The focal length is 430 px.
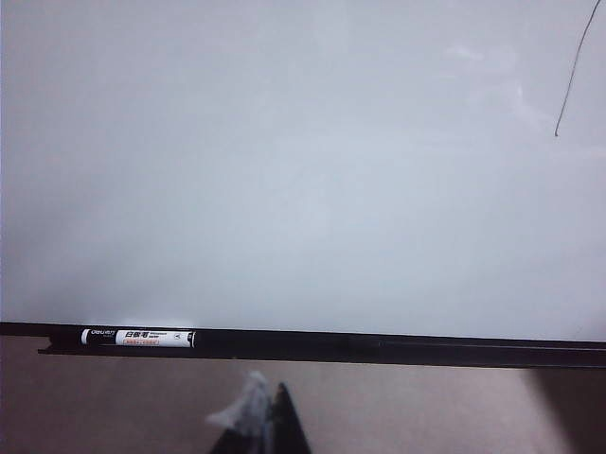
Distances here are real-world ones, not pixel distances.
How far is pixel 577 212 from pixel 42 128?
48.0 centimetres

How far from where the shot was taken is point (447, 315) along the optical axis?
454 millimetres

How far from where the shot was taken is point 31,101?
1.177 ft

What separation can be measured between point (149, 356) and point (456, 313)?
32.0cm

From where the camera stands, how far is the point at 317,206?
0.401 meters

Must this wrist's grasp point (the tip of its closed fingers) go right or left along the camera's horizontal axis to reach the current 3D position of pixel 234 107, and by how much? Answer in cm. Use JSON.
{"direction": "left", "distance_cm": 5.5}

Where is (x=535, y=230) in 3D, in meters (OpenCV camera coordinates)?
(0.213, 0.002, 0.410)

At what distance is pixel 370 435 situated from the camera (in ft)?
2.005

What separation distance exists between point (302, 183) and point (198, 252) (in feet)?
0.407

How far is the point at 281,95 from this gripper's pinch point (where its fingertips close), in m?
0.303

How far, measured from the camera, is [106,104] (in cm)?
36.0

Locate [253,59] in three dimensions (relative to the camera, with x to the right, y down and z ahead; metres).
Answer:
(-0.046, -0.136, 0.346)

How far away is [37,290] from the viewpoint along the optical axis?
43.5 cm

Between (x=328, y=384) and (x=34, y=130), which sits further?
(x=328, y=384)

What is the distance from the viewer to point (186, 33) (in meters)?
0.337

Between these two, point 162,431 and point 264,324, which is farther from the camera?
point 162,431

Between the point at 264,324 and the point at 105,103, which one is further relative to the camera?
the point at 264,324

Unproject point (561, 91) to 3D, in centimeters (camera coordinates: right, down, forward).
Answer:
(20.7, -11.4, 35.8)

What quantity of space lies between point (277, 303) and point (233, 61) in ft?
0.777

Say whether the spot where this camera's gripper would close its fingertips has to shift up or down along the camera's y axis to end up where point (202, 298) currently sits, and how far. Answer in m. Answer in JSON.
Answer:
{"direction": "down", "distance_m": 0.035}

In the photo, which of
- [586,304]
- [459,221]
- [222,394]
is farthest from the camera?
[222,394]

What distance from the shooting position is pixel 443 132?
373 mm

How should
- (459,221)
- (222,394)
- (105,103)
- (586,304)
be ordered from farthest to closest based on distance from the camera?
(222,394)
(586,304)
(459,221)
(105,103)

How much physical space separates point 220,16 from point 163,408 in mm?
456

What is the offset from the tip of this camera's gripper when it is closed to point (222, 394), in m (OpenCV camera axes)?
(-0.100, 0.169, 0.440)

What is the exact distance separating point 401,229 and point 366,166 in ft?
0.236

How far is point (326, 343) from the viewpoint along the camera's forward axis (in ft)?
1.503
